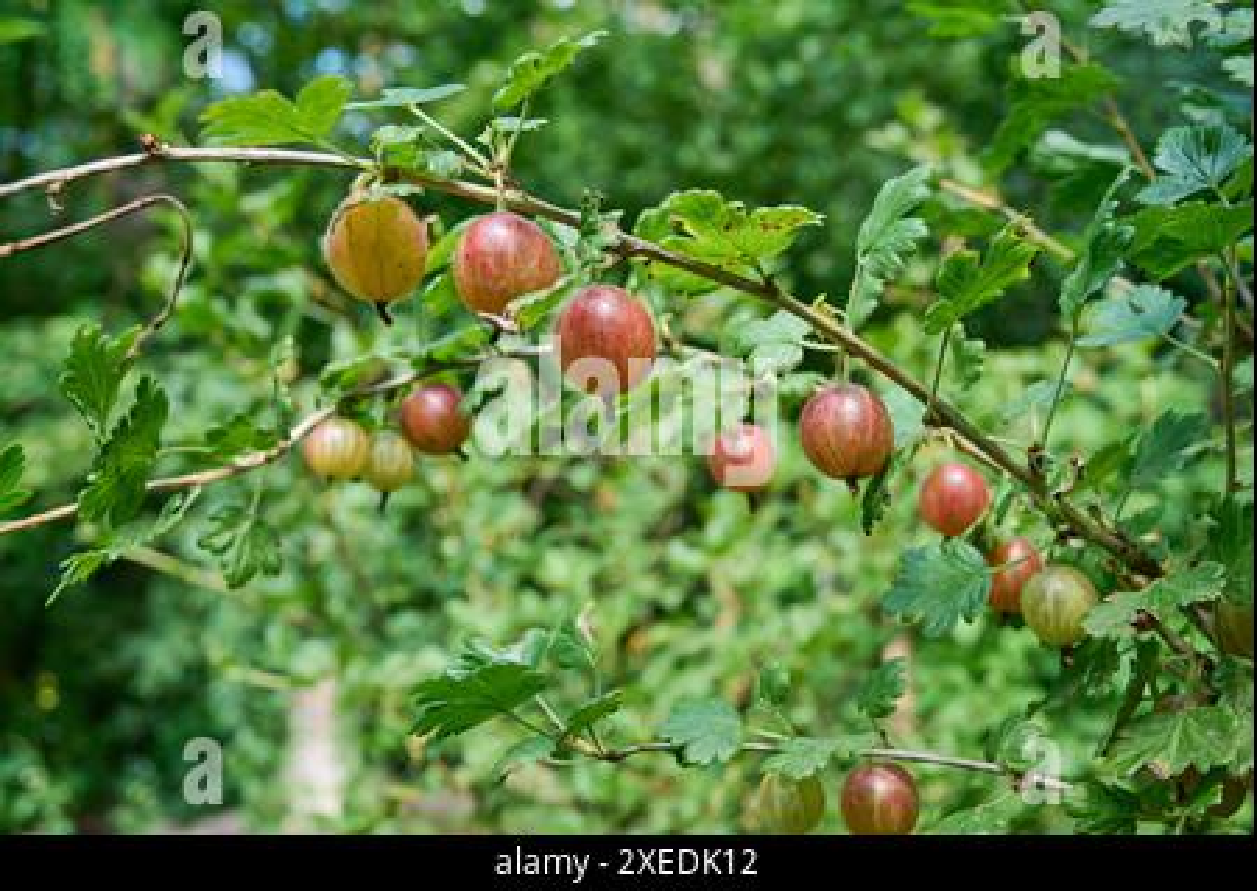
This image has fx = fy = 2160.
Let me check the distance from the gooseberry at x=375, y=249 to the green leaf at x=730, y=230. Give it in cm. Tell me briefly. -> About 6.9 cm apart.
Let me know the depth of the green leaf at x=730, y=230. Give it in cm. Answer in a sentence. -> It's roughly 38.6 cm from the lens.
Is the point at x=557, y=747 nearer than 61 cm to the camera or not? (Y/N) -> Y
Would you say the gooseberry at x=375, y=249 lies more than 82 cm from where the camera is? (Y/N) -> N
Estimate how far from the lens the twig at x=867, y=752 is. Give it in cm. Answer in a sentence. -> It's 41.1 cm away.
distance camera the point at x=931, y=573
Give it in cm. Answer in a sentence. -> That's 43.4 cm.
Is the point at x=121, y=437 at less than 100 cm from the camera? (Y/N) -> Y
